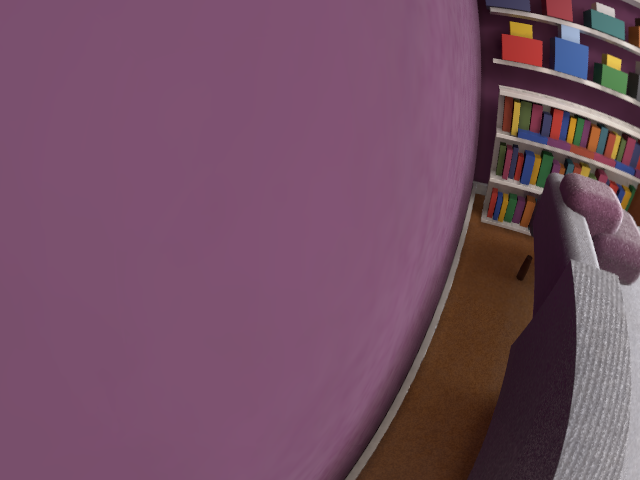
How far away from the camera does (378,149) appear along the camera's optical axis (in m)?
0.18

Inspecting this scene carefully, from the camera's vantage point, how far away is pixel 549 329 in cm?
57.5

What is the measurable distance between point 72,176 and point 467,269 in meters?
2.14

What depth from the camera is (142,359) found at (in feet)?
0.23

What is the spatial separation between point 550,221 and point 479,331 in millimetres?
839

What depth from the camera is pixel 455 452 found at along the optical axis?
2.972 ft

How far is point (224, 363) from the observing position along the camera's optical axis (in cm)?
10.6

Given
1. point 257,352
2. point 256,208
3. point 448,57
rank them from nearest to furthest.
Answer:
1. point 256,208
2. point 257,352
3. point 448,57

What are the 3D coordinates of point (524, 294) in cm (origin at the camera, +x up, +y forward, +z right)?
(-40.2, 149.7, 150.9)

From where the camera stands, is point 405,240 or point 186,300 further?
point 405,240

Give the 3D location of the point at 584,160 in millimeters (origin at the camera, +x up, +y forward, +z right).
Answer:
(599, 1187, 1993)

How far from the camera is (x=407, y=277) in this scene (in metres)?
0.40

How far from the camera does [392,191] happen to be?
0.23 meters

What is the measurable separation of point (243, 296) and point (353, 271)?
0.361 feet

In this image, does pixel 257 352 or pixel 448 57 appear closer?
pixel 257 352

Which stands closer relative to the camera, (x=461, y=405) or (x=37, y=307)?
(x=37, y=307)

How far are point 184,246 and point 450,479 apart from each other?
1.56 meters

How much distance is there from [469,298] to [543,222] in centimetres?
77.4

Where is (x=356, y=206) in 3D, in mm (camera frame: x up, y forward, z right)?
(23, 176, 25)

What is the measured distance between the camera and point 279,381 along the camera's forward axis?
0.15 meters

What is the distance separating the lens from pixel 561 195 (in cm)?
88.2

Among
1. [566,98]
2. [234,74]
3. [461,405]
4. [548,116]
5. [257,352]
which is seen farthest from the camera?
[566,98]

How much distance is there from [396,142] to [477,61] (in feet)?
5.52
